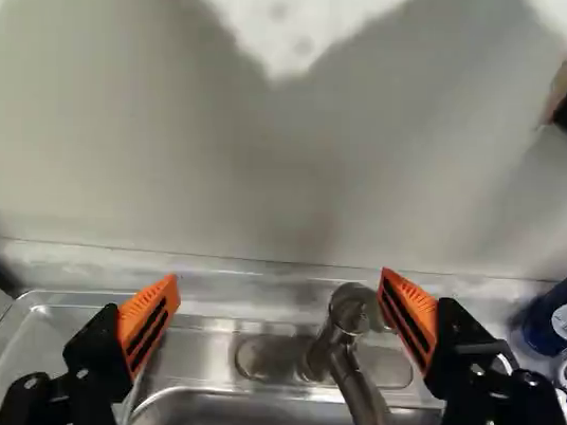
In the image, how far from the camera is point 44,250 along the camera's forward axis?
14.35 inches

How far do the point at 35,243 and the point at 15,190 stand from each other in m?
0.106

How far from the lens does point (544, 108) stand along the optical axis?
0.729 feet

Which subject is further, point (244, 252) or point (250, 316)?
point (250, 316)

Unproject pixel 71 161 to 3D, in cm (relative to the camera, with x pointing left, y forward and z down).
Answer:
(23.3, 27.2, -5.6)

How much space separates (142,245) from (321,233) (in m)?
0.262

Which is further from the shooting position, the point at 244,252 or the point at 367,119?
the point at 244,252

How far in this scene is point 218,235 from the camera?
348mm

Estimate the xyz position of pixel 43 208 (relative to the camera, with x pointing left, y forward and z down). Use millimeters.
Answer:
(316, 322, -5)

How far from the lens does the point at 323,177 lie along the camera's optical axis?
0.277 m

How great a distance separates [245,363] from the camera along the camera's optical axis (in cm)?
35.8

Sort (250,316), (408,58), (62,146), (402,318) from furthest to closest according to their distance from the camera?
(250,316) > (62,146) > (408,58) > (402,318)

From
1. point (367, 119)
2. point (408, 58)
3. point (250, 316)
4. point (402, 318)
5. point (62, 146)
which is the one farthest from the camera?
point (250, 316)

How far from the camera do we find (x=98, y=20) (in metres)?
0.185

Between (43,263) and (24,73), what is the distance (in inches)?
11.19

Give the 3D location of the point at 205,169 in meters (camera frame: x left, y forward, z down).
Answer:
(0.084, 0.274, -0.046)

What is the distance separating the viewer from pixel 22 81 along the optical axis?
0.216 metres

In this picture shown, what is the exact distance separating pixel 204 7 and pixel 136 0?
4.7cm

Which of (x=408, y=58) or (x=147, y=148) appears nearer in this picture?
(x=408, y=58)

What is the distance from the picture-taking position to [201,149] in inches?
10.17

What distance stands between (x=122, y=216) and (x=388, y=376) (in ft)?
1.421

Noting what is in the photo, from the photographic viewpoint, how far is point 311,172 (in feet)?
0.897

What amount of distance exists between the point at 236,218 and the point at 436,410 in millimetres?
387
